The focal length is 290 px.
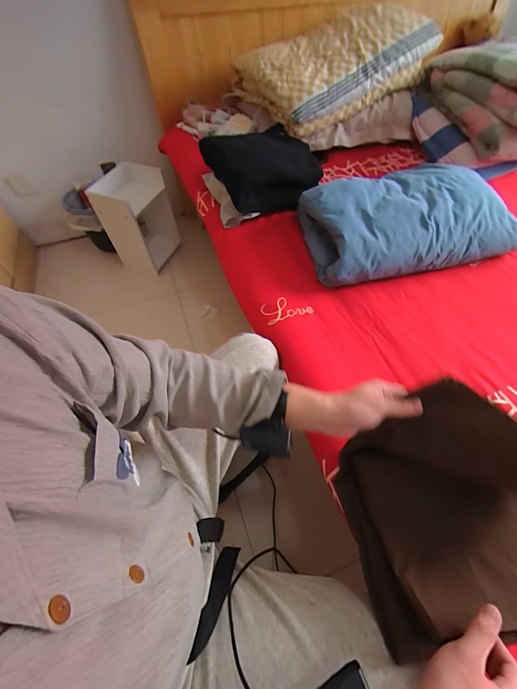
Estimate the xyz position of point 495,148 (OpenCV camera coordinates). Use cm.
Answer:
(86.0, -71.2, 100.8)

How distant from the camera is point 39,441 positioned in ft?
0.692

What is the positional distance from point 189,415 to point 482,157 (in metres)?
1.393

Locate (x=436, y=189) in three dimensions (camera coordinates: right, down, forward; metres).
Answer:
(0.525, -0.457, 0.826)

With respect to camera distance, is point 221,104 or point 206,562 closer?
point 206,562

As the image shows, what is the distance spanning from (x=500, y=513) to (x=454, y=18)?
2.633m

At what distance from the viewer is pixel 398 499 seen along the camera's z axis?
1.449 ft

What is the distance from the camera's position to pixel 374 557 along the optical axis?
42.5 cm

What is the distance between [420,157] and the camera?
1201 millimetres

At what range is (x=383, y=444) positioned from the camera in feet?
1.473

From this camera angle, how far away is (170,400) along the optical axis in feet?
1.295

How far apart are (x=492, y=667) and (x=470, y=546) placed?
0.119 meters

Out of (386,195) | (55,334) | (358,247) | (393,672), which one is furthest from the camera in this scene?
(386,195)

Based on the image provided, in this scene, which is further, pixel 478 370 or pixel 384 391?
pixel 478 370

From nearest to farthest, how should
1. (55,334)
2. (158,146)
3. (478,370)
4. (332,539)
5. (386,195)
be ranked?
1. (55,334)
2. (478,370)
3. (386,195)
4. (332,539)
5. (158,146)

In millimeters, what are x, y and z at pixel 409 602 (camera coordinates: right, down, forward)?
(193, 329, 372)

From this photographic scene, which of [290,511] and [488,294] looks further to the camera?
[290,511]

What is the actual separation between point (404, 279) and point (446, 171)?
410 mm

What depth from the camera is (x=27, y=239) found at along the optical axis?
136.2 cm

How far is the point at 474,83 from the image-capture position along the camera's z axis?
1064 millimetres

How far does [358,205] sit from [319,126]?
0.623 metres

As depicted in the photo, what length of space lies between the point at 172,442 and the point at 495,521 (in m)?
0.525

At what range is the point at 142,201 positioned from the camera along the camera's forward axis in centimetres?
129.1
